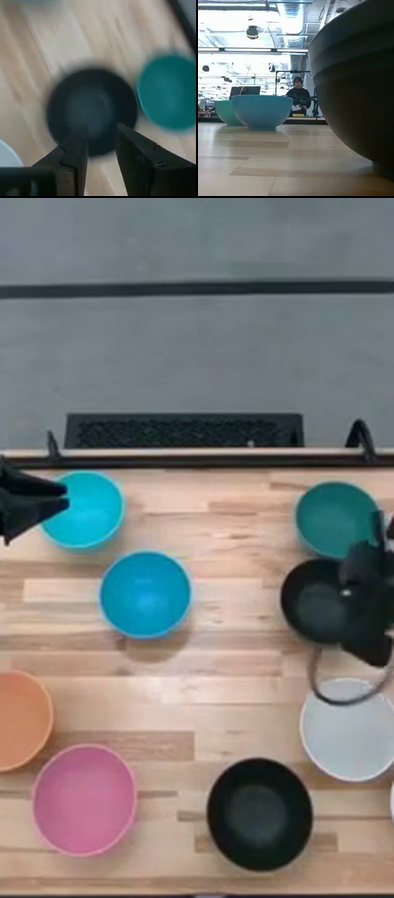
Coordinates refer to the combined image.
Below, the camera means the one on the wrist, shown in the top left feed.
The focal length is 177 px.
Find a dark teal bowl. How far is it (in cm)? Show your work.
Location: (174, 90)
Edge pixels: (163, 127), (182, 57)
Apparent size = √((182 − 163)² + (127 − 57)²) = 73 px
Actual size ≈ 13.9 cm
Depth = focal length × actual size ÷ apparent size = 177 × 13.9 ÷ 73 = 33.7 cm
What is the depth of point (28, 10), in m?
0.333
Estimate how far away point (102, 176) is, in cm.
33.3
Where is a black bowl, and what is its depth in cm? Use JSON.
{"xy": [91, 106], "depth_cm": 33.3}
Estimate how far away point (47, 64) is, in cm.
33.1
